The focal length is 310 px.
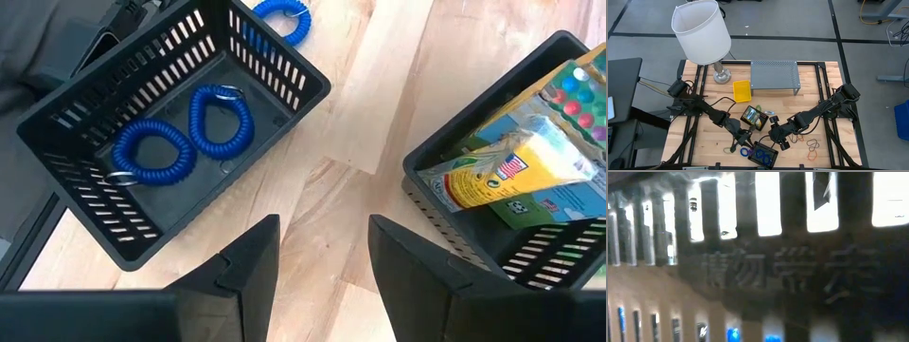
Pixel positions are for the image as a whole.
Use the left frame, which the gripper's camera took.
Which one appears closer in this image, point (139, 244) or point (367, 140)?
point (139, 244)

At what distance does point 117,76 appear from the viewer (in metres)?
0.196

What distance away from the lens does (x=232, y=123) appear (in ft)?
0.763

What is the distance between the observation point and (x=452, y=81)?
0.253 meters

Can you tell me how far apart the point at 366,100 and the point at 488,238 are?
0.135m

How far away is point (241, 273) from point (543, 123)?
14.7 cm

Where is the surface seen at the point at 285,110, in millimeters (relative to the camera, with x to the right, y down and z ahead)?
(-11, -48, 237)

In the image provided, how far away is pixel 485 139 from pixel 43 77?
26.9 cm

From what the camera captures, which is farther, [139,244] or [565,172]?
[139,244]

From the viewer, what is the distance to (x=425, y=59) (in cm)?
25.7

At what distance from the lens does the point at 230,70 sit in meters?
0.243

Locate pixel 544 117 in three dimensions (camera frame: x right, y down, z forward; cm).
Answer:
(11.1, -2.5, 13.7)

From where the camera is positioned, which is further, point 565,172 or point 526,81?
point 526,81

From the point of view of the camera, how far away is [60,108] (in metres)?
0.182

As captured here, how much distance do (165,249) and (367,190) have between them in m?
0.148

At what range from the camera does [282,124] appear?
234 mm

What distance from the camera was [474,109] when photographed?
186 millimetres
